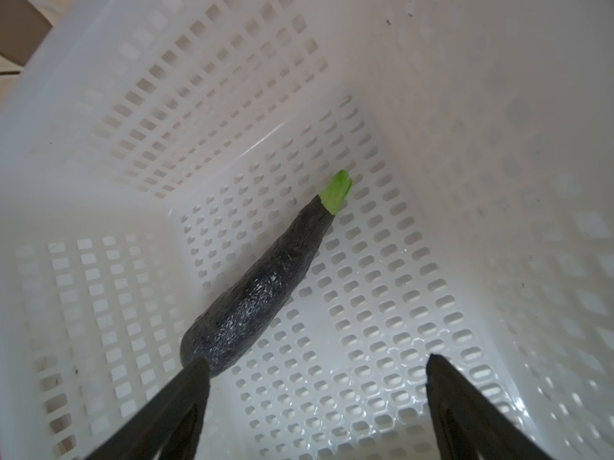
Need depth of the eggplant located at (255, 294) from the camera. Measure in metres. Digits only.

0.161

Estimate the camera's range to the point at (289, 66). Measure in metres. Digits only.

0.149

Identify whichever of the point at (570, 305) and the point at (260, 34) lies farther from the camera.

point at (260, 34)

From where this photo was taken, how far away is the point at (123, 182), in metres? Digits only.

0.187

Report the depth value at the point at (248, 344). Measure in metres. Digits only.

0.170

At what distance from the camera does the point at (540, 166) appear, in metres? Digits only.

0.067

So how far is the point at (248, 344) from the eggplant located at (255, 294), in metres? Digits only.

0.034

